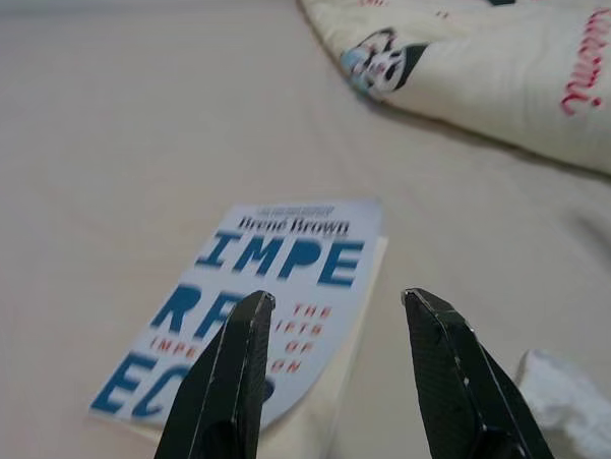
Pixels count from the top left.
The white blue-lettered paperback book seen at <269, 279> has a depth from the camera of 301 mm.
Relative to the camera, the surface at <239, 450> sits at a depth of 70 mm.
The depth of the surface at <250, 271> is 312 mm.
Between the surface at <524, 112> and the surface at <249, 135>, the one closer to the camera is the surface at <524, 112>.
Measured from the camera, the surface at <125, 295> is 318 mm away.
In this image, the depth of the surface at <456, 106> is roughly 440 mm.
